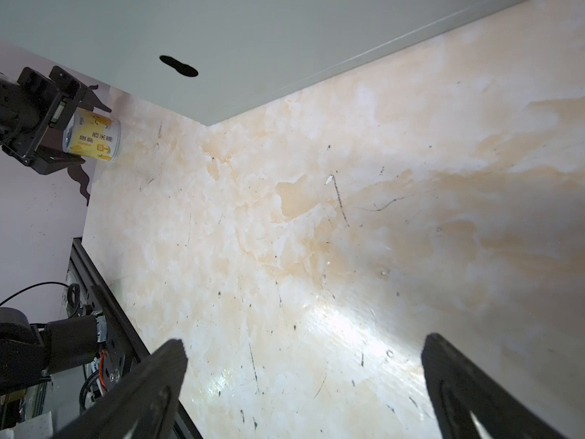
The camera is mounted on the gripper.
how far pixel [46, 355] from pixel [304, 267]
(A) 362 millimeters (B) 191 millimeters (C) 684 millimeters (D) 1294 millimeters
A

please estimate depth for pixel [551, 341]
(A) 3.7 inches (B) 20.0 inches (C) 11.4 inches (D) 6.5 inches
A

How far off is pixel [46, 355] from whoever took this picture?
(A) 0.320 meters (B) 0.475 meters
A

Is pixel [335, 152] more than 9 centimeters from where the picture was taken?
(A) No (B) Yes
B

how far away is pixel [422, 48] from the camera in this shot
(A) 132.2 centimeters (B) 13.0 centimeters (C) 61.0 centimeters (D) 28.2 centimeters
B

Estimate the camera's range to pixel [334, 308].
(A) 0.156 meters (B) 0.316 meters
A

